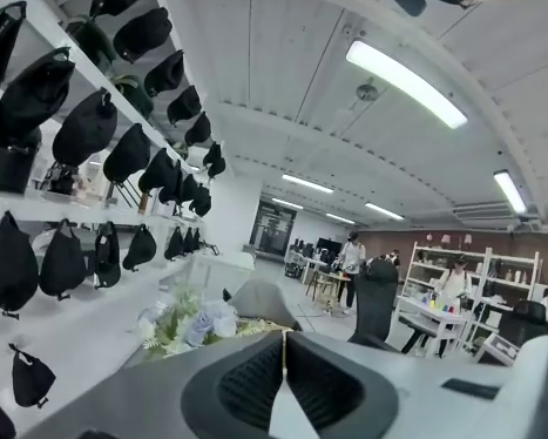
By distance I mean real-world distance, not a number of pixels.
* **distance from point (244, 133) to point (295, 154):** 1.1 meters.
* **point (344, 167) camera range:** 3.6 meters.
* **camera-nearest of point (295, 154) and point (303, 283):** Point (295, 154).
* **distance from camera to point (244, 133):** 3.4 meters.
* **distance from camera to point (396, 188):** 3.6 meters.
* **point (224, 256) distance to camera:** 1.9 meters.
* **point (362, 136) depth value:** 2.6 meters.
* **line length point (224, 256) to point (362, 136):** 2.7 meters.
